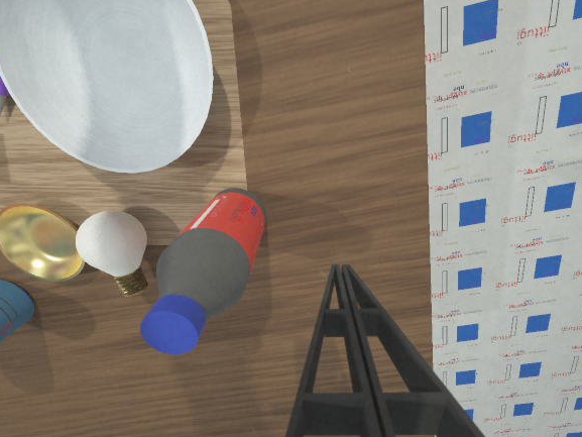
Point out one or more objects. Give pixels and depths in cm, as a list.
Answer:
- bottle (204, 269): 16.7 cm
- bulb (115, 248): 25.5 cm
- bowl (104, 67): 24.3 cm

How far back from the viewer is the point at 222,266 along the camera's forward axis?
0.571 feet

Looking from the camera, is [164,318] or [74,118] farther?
[74,118]

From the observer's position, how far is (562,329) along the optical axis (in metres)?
1.283

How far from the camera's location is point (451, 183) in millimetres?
1042

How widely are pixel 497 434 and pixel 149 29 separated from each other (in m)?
2.399

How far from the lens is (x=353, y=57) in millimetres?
234

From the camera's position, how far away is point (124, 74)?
244 mm

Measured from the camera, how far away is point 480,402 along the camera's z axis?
1.500 meters

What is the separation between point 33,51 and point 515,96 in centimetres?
121.1

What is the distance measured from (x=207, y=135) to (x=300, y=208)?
0.113 meters

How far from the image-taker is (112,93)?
251 mm

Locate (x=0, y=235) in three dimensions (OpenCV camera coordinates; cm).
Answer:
(-30.1, 1.8, 29.5)

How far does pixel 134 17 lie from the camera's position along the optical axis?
0.748 feet

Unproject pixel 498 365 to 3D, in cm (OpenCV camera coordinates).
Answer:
(106.9, 75.7, 139.0)

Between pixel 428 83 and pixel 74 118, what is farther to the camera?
pixel 428 83

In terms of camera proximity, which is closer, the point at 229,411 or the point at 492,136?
the point at 229,411

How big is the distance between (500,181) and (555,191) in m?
0.217
